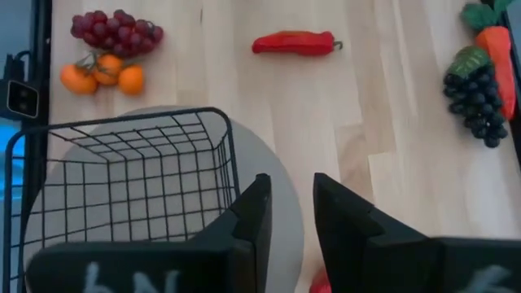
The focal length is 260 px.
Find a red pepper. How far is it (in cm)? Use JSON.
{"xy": [304, 43], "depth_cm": 39.5}
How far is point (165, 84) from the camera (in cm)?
40.4
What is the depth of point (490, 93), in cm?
37.9
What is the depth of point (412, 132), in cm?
41.0
